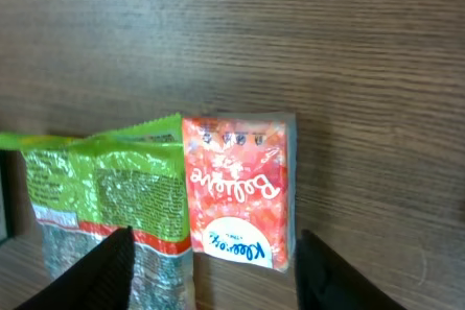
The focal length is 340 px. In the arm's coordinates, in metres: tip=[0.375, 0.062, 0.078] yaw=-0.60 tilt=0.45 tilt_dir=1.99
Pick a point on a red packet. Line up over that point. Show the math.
Red packet: pixel (239, 149)
Where the gripper would land: (267, 175)
Offset right in the picture: about -0.012 m
Offset up in the picture: about 0.011 m
Picture right, in the arm's axes = (cos(yaw), sin(yaw)) = (cos(-0.60), sin(-0.60)) = (0.825, -0.565)
Picture up, in the arm's axes = (-sin(yaw), cos(yaw)) = (0.565, 0.825)
Move = offset right * picture right + offset up * picture up = -0.012 * (0.825, -0.565) + 0.011 * (0.565, 0.825) = (-0.004, 0.016) m
New position = tip + move = (0.375, 0.062) + (-0.004, 0.016) = (0.371, 0.078) m
Length of the move = sqrt((-0.004)^2 + 0.016^2) = 0.016 m
Lined up before the move (within 0.02 m)? 0.016 < 0.02, so yes
